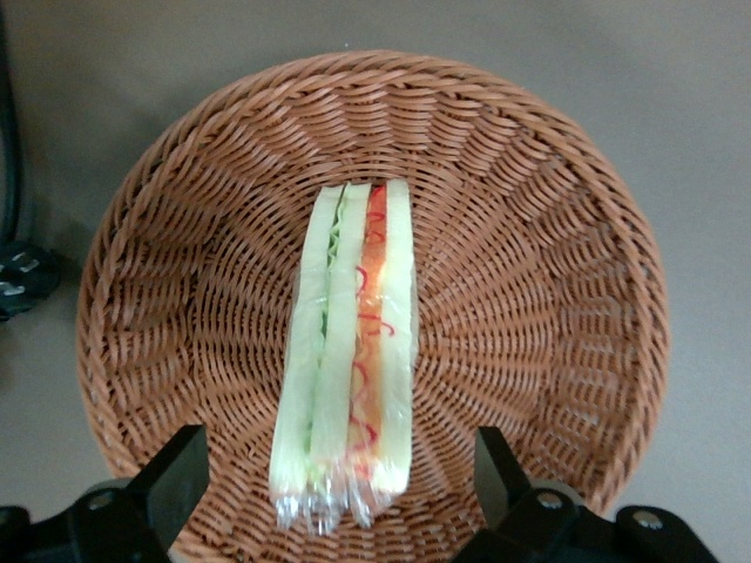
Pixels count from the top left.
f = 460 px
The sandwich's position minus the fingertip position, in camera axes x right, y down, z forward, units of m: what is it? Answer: (0.001, -0.027, 0.015)
